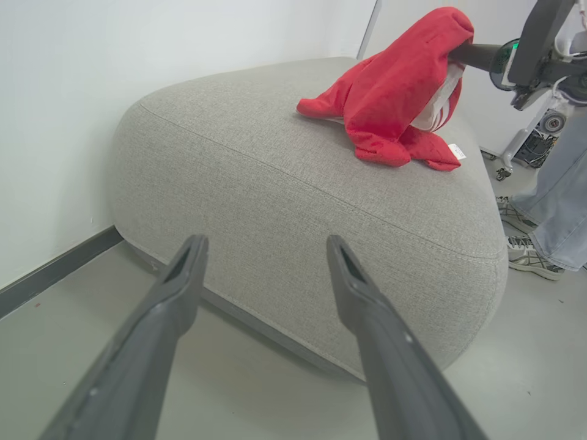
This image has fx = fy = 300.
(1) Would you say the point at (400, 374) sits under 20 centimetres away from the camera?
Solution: yep
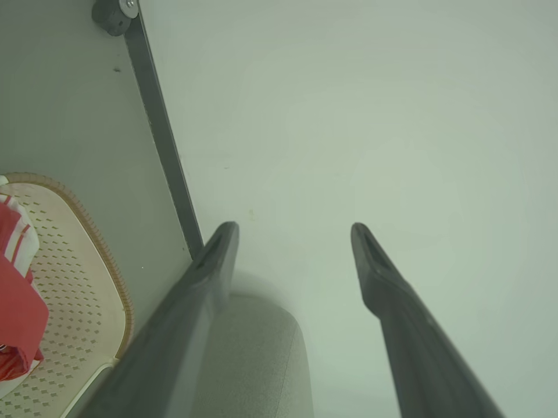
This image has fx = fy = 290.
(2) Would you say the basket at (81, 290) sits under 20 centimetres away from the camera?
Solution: nope
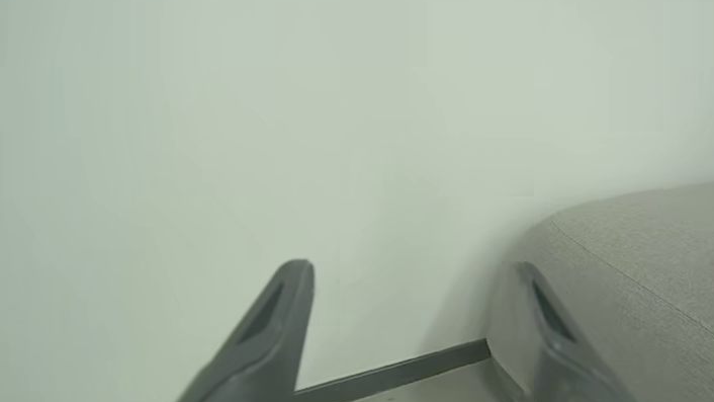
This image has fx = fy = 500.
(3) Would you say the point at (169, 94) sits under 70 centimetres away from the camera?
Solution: yep
